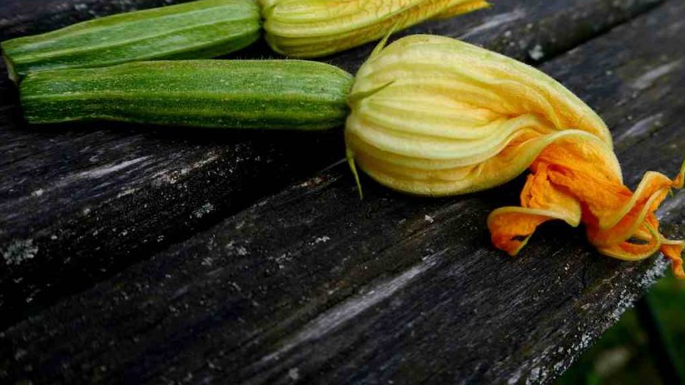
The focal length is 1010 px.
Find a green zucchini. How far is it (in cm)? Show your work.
Location: (194, 93)
Edge pixels: (22, 93), (346, 93)
Apparent span = 346 - 22 = 324 px
Actual span ≈ 10.1 cm
Depth = focal length * actual span / apparent span = 1010 * 10.1 / 324 = 31.5 cm
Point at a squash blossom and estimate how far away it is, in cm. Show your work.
Location: (496, 143)
Edge pixels: (357, 76), (683, 243)
Apparent span = sqrt((683 - 357)^2 + (243 - 76)^2) = 366 px
Actual span ≈ 10.9 cm
Depth = focal length * actual span / apparent span = 1010 * 10.9 / 366 = 30.1 cm
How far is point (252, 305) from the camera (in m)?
0.280
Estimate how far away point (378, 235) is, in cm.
30.4
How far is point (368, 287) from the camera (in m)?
0.289
